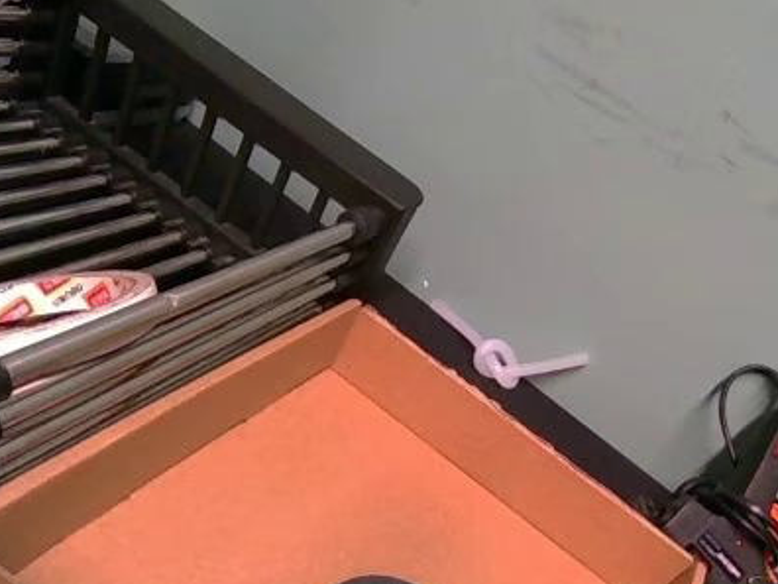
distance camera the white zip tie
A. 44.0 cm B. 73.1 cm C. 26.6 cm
A
